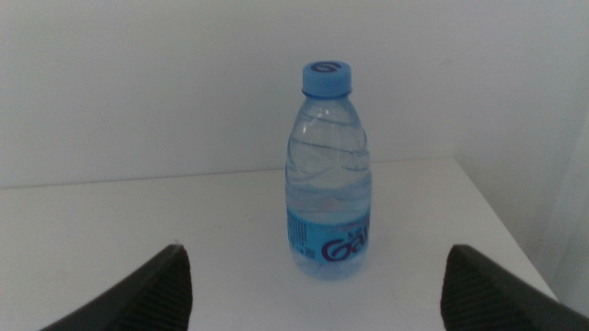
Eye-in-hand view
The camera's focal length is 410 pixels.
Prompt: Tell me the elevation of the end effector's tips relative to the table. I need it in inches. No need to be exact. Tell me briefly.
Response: The tool tip's height over the table is 6in.

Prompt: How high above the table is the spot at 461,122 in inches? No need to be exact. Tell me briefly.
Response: Measured up from the table, the spot at 461,122 is at 2in.

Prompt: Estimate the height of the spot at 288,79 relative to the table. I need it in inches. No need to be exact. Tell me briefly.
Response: The spot at 288,79 is 4in above the table.

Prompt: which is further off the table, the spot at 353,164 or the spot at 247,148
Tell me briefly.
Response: Of the spot at 353,164 and the spot at 247,148, the spot at 353,164 is higher.

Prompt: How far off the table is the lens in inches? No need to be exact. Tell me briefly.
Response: The lens's height over the table is 10in.

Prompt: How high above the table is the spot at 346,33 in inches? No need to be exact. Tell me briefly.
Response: Relative to the table, the height of the spot at 346,33 is 6in.

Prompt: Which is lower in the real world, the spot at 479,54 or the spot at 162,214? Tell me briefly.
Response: Of the spot at 479,54 and the spot at 162,214, the spot at 162,214 is lower.

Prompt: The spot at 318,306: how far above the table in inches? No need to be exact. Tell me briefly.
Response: Measured up from the table, the spot at 318,306 is at 0in.

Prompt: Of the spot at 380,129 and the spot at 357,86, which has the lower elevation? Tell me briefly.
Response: Of the spot at 380,129 and the spot at 357,86, the spot at 380,129 is lower.

